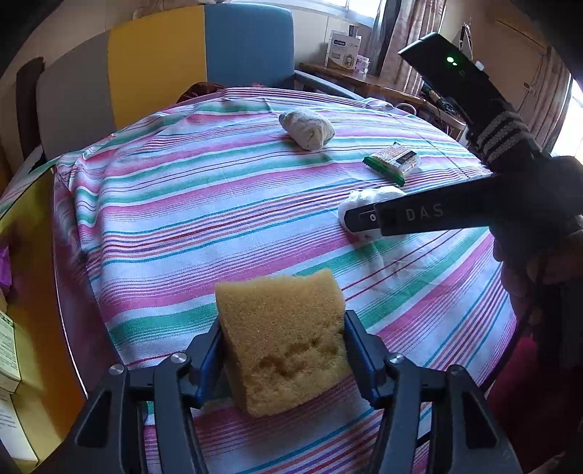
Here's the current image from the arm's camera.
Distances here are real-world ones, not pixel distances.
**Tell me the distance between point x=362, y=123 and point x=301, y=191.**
Estimated: 28.6 centimeters.

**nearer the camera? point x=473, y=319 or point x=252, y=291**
The nearer one is point x=252, y=291.

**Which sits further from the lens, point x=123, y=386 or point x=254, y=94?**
point x=254, y=94

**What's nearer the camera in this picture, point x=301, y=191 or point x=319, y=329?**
Point x=319, y=329 is nearer the lens.

